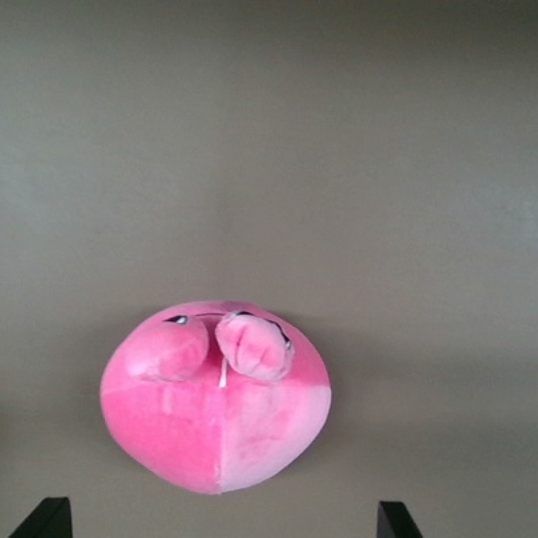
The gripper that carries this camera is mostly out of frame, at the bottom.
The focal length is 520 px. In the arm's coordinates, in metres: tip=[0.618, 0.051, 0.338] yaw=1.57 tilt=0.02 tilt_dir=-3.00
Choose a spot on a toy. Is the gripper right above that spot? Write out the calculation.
Toy: at (214, 390)
Going straight down, the gripper lands at: (246, 381)
Gap right in the image ≈ -0.023 m
Gap up in the image ≈ -0.006 m
Image right, in the arm's axes = (cos(yaw), sin(yaw)) = (cos(1.57), sin(1.57)) = (0.001, 1.000)
Image up, in the arm's axes = (-sin(yaw), cos(yaw)) = (-1.000, 0.001)
Move = gap right × image right + gap up × image up = -0.023 × (0.001, 1.000) + (-0.006) × (-1.000, 0.001) = (0.006, -0.023) m
Target = tip + move = (0.618, 0.051) + (0.006, -0.023) = (0.624, 0.028) m
Length of the move = √(0.006² + (-0.023)²) = 0.024 m
Lined up (within 0.02 m)? 0.024 ≥ 0.02, so no
